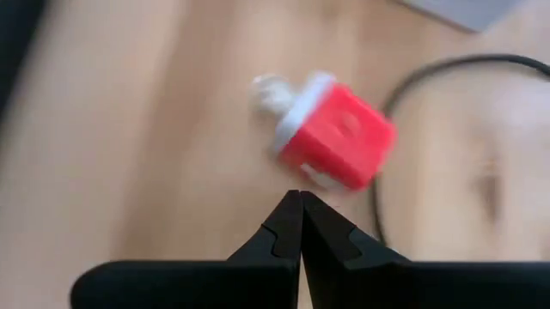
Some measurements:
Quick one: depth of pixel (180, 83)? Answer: 0.117 m
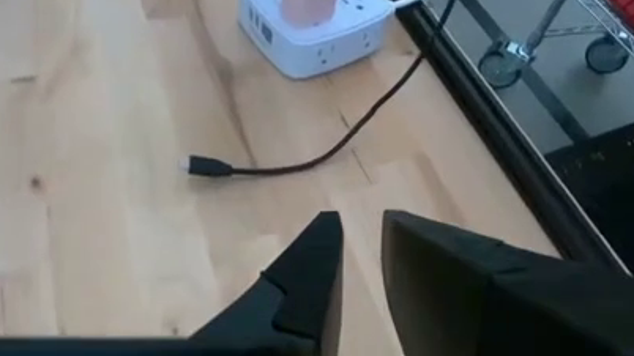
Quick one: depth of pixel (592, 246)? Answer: 0.347 m
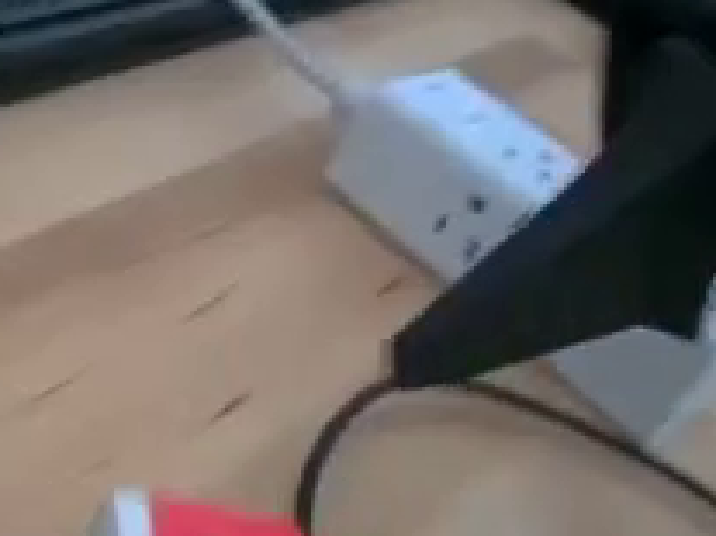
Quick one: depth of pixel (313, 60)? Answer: 0.438 m
